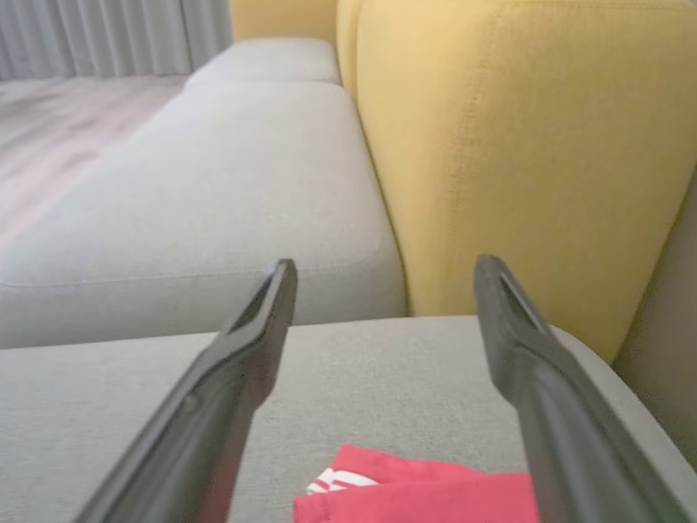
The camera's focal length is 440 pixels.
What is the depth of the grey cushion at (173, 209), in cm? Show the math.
True size ≈ 53.2 cm
Edges: (38, 221), (381, 193)
Apparent size = √((381 − 38)² + (221 − 193)²) = 344 px
Depth = focal length × true size ÷ apparent size = 440 × 53.2 ÷ 344 = 68.0 cm
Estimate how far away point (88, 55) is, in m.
3.298
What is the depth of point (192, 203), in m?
0.670
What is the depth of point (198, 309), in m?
0.568
